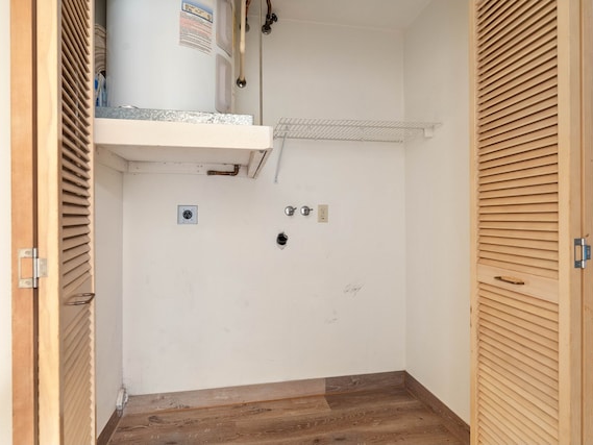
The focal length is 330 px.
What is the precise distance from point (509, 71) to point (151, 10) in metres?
1.33

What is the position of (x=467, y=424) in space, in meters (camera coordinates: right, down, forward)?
(0.84, 1.00, 1.65)

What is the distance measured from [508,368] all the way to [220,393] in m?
1.49

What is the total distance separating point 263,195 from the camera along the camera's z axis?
6.55 ft

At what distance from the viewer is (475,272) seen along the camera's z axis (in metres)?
1.35

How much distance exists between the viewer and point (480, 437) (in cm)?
133

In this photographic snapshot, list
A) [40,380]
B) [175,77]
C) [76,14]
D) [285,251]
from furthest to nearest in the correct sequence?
1. [285,251]
2. [175,77]
3. [76,14]
4. [40,380]

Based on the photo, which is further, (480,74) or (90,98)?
(480,74)

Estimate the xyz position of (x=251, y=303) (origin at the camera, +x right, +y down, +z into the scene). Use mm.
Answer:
(-278, 499, 1991)

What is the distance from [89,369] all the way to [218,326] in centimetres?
87

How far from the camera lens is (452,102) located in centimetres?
175

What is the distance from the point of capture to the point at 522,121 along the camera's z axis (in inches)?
44.6

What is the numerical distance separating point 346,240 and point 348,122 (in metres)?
0.75

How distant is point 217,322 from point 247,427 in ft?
1.89

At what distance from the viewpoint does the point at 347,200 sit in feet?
6.95

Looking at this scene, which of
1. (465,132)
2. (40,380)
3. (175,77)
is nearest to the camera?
(40,380)

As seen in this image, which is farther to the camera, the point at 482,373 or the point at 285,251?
the point at 285,251

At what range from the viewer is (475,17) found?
1334 millimetres

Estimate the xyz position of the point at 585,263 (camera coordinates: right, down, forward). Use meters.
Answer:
(0.85, 0.12, 1.00)

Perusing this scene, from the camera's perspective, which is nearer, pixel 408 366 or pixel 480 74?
pixel 480 74

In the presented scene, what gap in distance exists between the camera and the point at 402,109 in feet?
7.20

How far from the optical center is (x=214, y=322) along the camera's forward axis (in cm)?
194

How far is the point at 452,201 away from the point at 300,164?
885 millimetres
